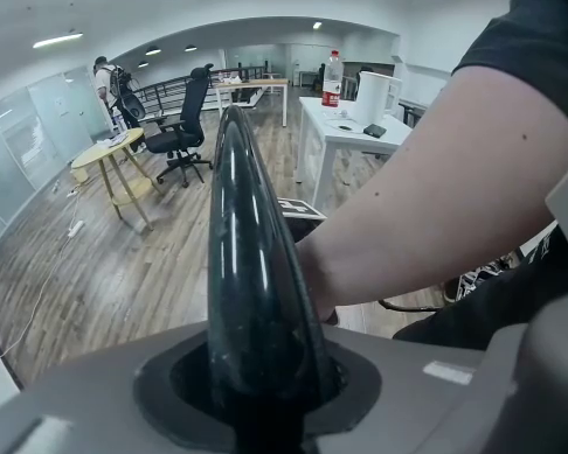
camera-to-point at column 164, row 305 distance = 84.7 cm.
the point at column 193, row 190 distance from lens = 158.3 cm.
the point at column 270, row 162 observed depth = 199.0 cm.
the point at column 136, row 239 z distance from camera = 113.0 cm.
camera-to-point at column 168, row 300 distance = 87.1 cm.
closer: the point at column 104, row 120 or the point at column 374, row 327 = The point at column 374, row 327.
the point at column 136, row 239 to the point at column 270, row 162 straight line = 160.2 cm.
